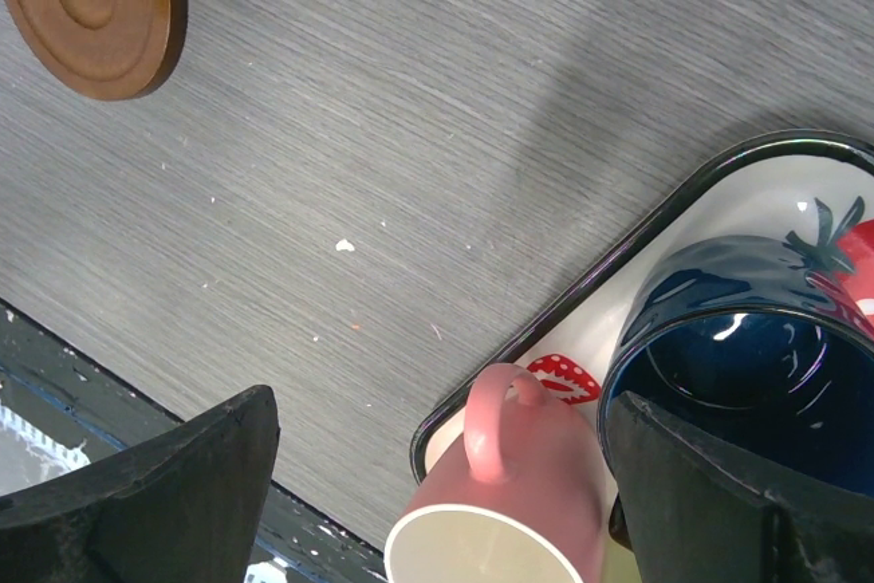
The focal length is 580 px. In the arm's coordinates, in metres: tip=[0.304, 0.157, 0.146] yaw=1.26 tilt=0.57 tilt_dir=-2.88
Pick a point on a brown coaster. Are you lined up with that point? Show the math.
Brown coaster: pixel (106, 43)
Where the gripper would land: (542, 257)
Offset right in the picture ≈ -0.225 m
Offset up in the picture ≈ 0.095 m
Picture right, in the arm's axes = (cos(yaw), sin(yaw)) = (cos(1.26), sin(1.26)) = (0.306, 0.952)
Picture up, in the arm's axes = (-sin(yaw), cos(yaw)) = (-0.952, 0.306)
Move = offset right * picture right + offset up * picture up = -0.225 * (0.306, 0.952) + 0.095 * (-0.952, 0.306) = (-0.159, -0.185) m
Goal = tip + move = (0.304, 0.157) + (-0.159, -0.185) = (0.145, -0.028) m
Length of the move = sqrt((-0.159)^2 + (-0.185)^2) = 0.244 m
Lined up (within 0.02 m)? 0.244 >= 0.02, so no
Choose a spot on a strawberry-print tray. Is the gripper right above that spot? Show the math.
Strawberry-print tray: pixel (800, 186)
Where the gripper would land: (542, 257)
Offset right in the picture ≈ 0.097 m
Offset up in the picture ≈ 0.039 m
Picture right, in the arm's axes = (cos(yaw), sin(yaw)) = (cos(1.26), sin(1.26)) = (0.306, 0.952)
Picture up, in the arm's axes = (-sin(yaw), cos(yaw)) = (-0.952, 0.306)
Move = offset right * picture right + offset up * picture up = 0.097 * (0.306, 0.952) + 0.039 * (-0.952, 0.306) = (-0.007, 0.104) m
Goal = tip + move = (0.304, 0.157) + (-0.007, 0.104) = (0.297, 0.261) m
Length of the move = sqrt((-0.007)^2 + 0.104^2) = 0.104 m
Lined up (within 0.02 m)? 0.104 >= 0.02, so no
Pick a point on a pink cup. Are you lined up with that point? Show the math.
Pink cup: pixel (496, 536)
Where the gripper would land: (542, 257)
Offset right in the picture ≈ 0.003 m
Offset up in the picture ≈ -0.090 m
Picture right, in the arm's axes = (cos(yaw), sin(yaw)) = (cos(1.26), sin(1.26)) = (0.306, 0.952)
Picture up, in the arm's axes = (-sin(yaw), cos(yaw)) = (-0.952, 0.306)
Move = offset right * picture right + offset up * picture up = 0.003 * (0.306, 0.952) + (-0.090) * (-0.952, 0.306) = (0.087, -0.025) m
Goal = tip + move = (0.304, 0.157) + (0.087, -0.025) = (0.391, 0.132) m
Length of the move = sqrt(0.087^2 + (-0.025)^2) = 0.091 m
Lined up (within 0.02 m)? 0.091 >= 0.02, so no
